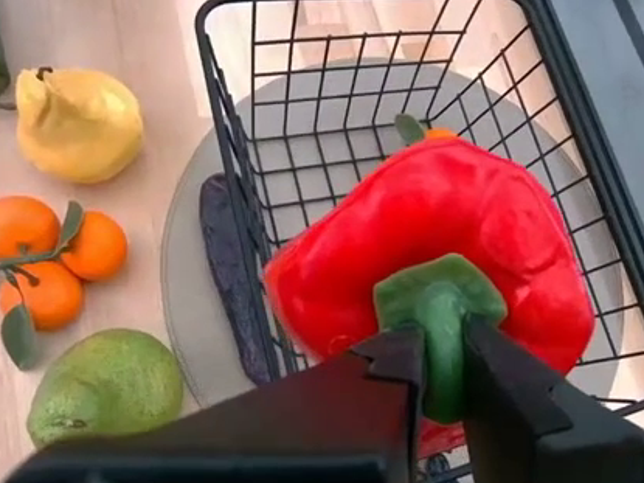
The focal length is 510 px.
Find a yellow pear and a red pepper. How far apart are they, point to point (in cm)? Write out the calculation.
Yellow pear: at (78, 107), depth ≈ 29.6 cm
Red pepper: at (393, 215), depth ≈ 11.1 cm
Gap in the image plane ≈ 19.8 cm
Depth gap = 29.6 − 11.1 = 18.5 cm
Total distance = √(gap in the image plane² + depth gap²) = √(19.8² + 18.5²) = 27.1 cm
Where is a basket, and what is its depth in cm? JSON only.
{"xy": [303, 131], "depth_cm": 40.8}
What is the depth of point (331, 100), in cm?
42.3
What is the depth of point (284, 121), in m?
0.395
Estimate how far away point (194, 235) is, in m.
0.365
